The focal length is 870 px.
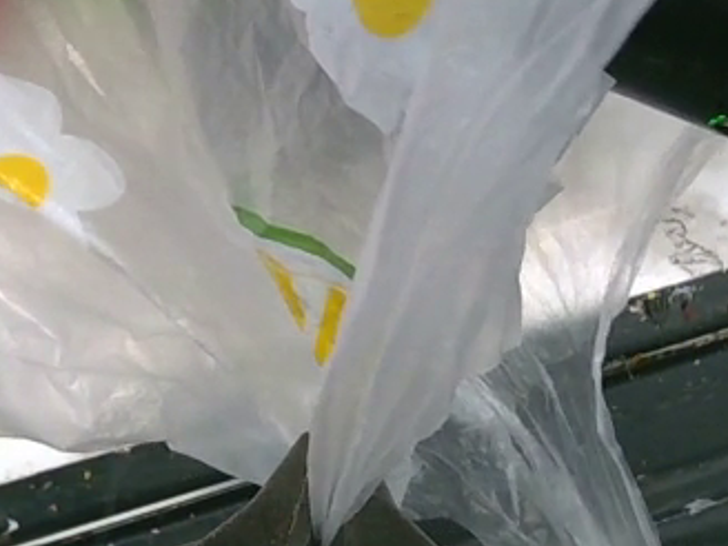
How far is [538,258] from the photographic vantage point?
30.2 cm

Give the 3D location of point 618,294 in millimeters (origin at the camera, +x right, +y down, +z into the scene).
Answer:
(91, 8, 310)

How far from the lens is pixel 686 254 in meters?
0.316

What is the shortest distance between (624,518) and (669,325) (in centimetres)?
7.6

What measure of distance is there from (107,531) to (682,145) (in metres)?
0.238

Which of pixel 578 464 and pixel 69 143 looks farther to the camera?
pixel 578 464

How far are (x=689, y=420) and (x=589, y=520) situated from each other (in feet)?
0.180

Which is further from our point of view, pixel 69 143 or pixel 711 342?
pixel 711 342

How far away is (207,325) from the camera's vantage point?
263 mm

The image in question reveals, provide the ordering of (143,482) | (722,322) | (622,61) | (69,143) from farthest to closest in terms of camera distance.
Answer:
(722,322), (143,482), (69,143), (622,61)

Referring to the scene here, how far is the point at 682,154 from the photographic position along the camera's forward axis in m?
0.303

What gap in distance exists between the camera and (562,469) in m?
0.314

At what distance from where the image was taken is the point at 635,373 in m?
0.321

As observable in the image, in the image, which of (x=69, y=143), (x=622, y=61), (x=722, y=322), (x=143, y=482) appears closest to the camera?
(x=622, y=61)

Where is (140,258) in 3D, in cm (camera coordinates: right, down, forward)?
(-6.7, -0.4, 26.1)

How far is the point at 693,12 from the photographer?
0.474 feet

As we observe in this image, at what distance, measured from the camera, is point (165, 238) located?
0.259 m

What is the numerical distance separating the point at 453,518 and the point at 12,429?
0.497 feet

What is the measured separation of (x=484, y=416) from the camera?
0.971ft

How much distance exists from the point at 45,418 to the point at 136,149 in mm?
88

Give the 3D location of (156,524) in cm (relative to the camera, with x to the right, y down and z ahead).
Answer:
(-7.1, 8.7, 29.3)

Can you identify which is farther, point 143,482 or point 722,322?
point 722,322

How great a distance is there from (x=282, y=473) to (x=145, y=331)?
0.157 m
